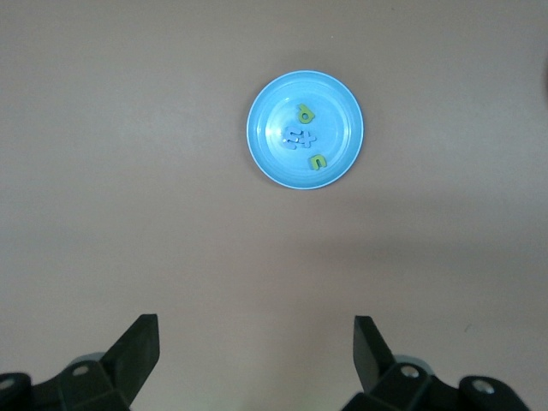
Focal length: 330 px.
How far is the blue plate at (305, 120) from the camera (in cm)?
55.8
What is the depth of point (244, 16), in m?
0.56
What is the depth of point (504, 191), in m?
0.60
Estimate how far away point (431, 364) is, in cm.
65.5
